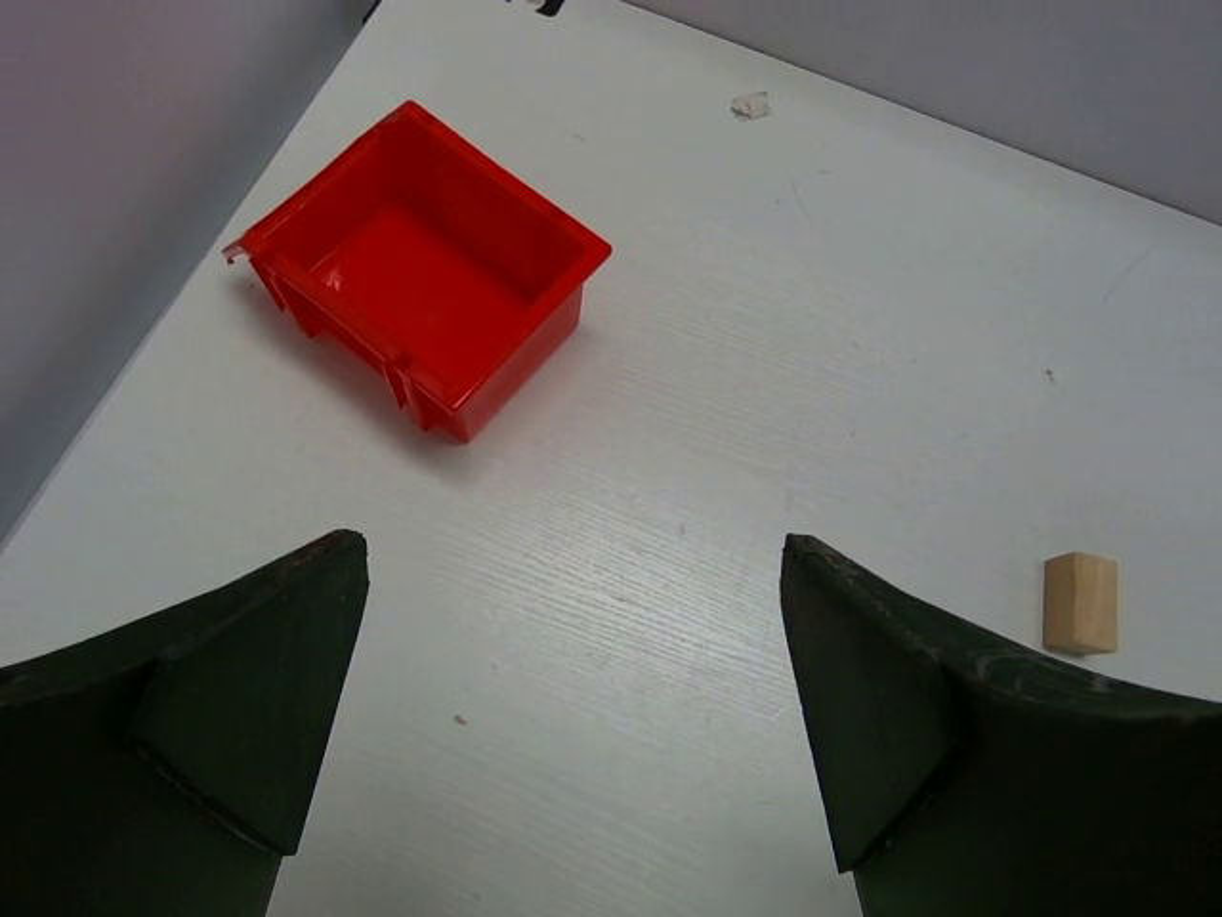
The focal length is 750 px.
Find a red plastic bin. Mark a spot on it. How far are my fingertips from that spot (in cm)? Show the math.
Where the fingertips would meet: pixel (569, 550), depth ≈ 14.9 cm
Red plastic bin: pixel (430, 268), depth ≈ 45.1 cm
Forward = object depth − fingertip depth = 45.1 − 14.9 = 30.2 cm
Right of the fingertips ≈ -9.5 cm
Down from the fingertips ≈ -13.6 cm
Straight-line distance = √(forward² + right² + down²) = √(30.2² + (-9.5)² + (-13.6)²) = 34.5 cm
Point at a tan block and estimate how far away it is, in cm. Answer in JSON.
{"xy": [1083, 602], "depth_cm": 39.4}
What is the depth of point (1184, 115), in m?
0.464
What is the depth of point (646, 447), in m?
0.428
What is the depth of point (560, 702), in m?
0.379
